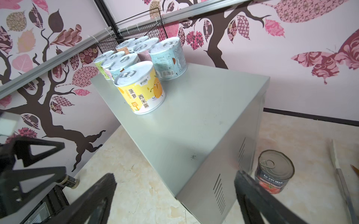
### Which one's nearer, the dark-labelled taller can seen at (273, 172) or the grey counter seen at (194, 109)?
the grey counter

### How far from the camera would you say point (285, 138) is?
45.6 centimeters

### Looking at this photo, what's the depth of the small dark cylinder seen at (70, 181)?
57.6 centimeters

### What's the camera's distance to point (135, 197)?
47.9 centimeters

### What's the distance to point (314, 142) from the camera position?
41.9 centimeters

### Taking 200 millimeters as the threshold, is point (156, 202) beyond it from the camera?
yes

